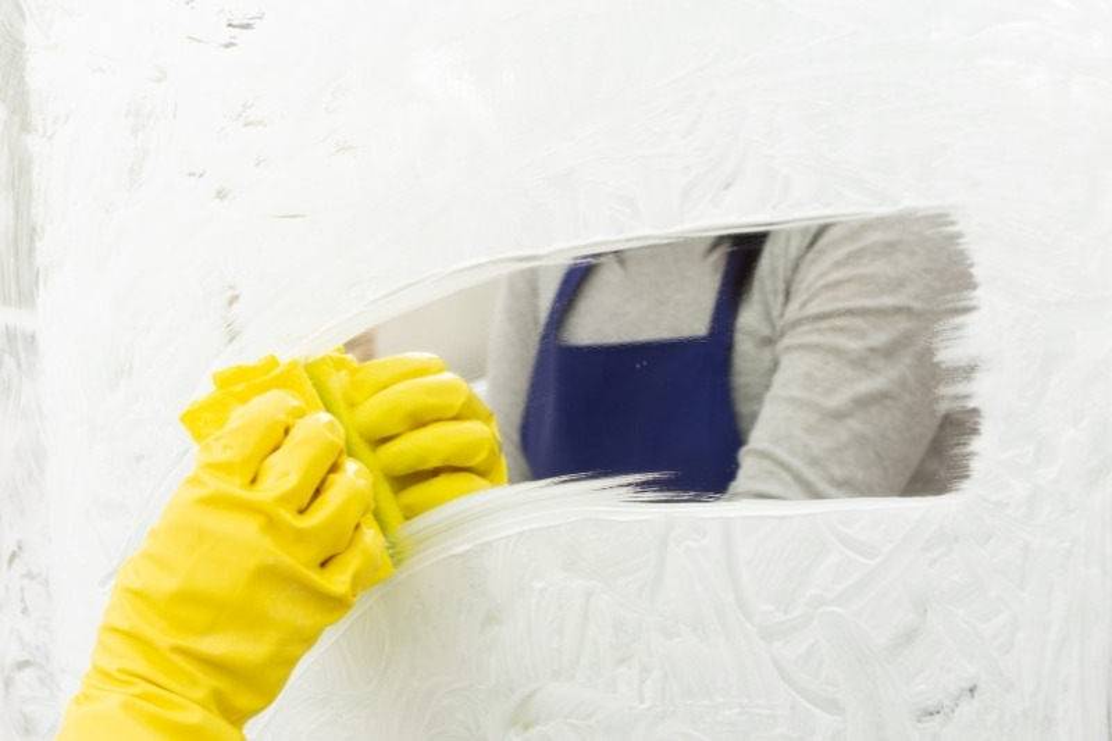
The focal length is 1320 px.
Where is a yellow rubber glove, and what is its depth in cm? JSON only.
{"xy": [232, 580], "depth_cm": 59.6}
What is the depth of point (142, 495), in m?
0.732
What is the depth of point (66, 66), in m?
0.759
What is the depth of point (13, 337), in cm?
79.3
